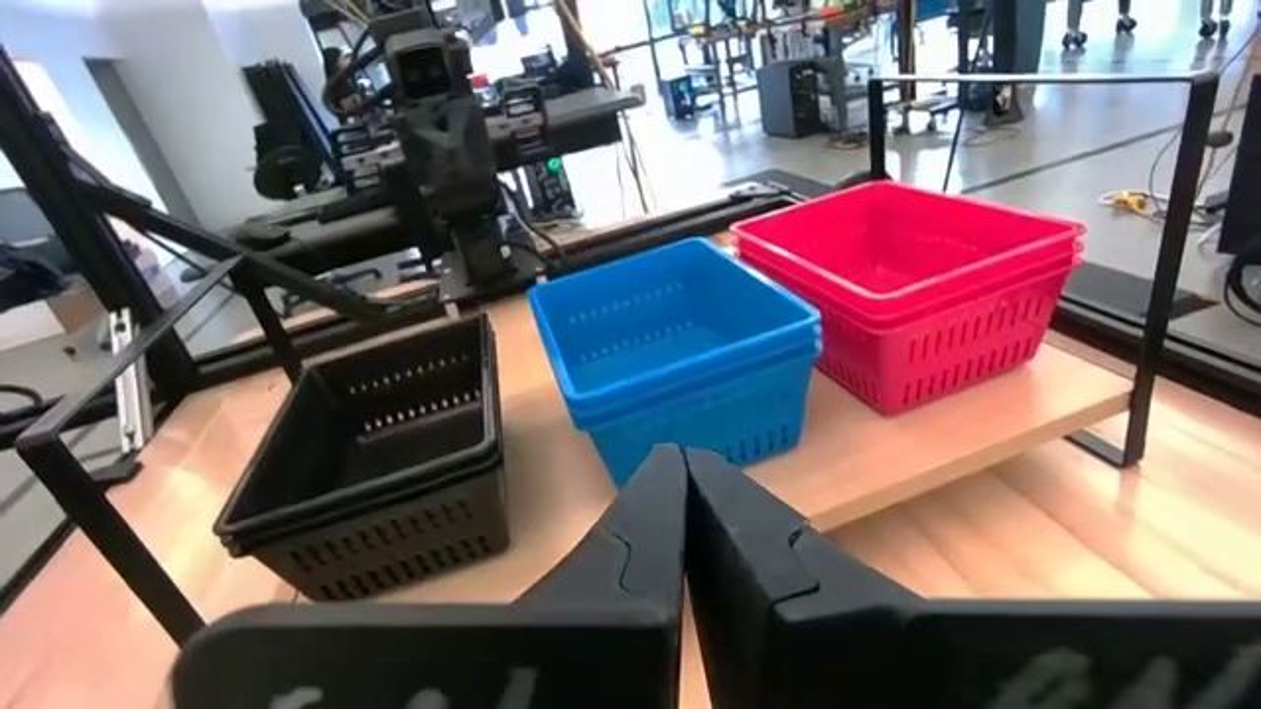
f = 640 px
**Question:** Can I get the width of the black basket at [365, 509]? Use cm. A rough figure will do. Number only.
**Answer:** 12

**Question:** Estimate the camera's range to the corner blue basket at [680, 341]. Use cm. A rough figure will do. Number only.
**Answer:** 40

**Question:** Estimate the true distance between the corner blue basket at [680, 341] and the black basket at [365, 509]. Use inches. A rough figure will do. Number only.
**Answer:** 9

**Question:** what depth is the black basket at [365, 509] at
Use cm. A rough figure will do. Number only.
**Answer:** 25

